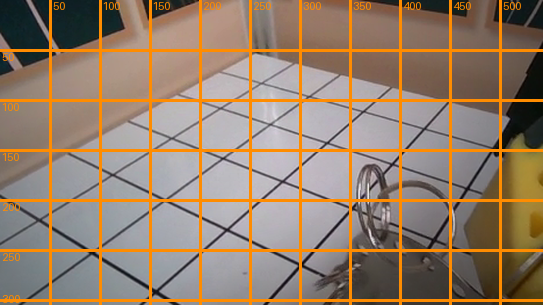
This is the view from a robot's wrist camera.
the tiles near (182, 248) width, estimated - 0.090 m
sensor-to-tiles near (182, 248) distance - 0.481 m
